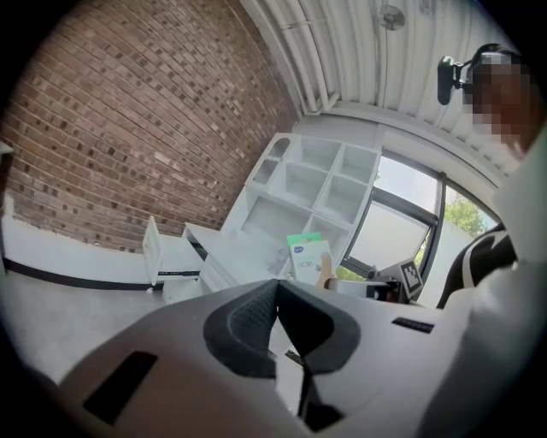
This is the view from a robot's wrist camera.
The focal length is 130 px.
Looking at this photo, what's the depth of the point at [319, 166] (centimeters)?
Somewhere near 117.5 centimeters.
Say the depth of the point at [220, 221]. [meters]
1.307 meters, roughly.
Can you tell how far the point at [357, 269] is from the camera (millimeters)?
Around 1107 millimeters.
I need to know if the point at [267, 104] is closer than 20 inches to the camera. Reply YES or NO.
NO.
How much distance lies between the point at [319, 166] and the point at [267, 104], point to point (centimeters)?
I'd say 86.3 centimeters.
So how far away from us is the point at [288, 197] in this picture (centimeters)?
Roughly 124.7 centimeters.
